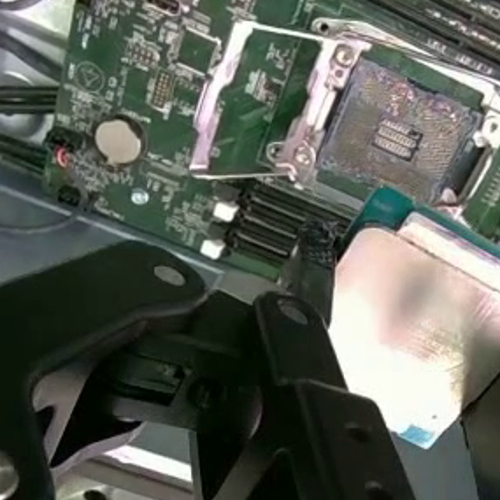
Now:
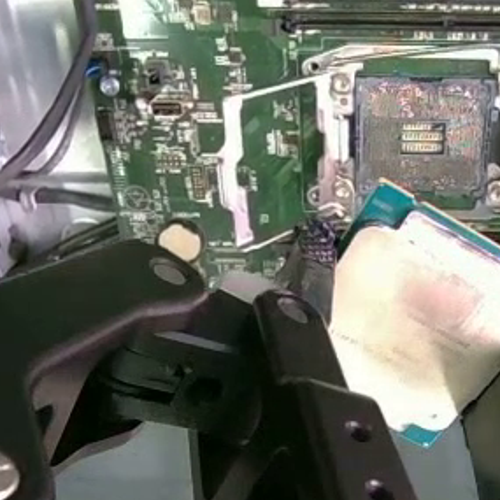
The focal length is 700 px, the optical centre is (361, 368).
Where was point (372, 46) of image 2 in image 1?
[386, 34]
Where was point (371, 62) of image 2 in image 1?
[379, 48]
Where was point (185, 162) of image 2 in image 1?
[156, 63]
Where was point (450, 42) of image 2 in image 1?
[456, 63]
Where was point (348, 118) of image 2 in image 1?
[336, 91]
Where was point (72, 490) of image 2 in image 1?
out of view
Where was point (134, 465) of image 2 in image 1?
hidden
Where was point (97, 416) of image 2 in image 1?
on the gripper
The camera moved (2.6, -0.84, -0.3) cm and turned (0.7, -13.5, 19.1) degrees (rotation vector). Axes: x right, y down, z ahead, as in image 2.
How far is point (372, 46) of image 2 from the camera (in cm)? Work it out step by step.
Same point in image 1: (386, 34)
Lens distortion: small
Corrected for the turn = (386, 34) rotated by (-0.7, 13.5, -19.1) degrees = (439, 21)
Shift in x = 439 - 372 = 67 px
Pixels from centre = 439 - 361 = 78 px
Depth = (focal length * move right - pixels from centre * move ahead) / shift = (700 * 2.6 - 78 * (-0.3)) / 67 = (1820 - (-23.4)) / 67 = 1843.4 / 67 = 27.5 cm
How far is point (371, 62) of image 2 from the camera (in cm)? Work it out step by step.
Same point in image 1: (379, 48)
Lens distortion: small
Corrected for the turn = (379, 48) rotated by (-0.7, 13.5, -19.1) degrees = (437, 38)
Shift in x = 437 - 371 = 66 px
Pixels from centre = 437 - 361 = 76 px
Depth = (focal length * move right - pixels from centre * move ahead) / shift = (700 * 2.6 - 76 * (-0.3)) / 66 = (1820 - (-22.8)) / 66 = 1842.8 / 66 = 27.9 cm
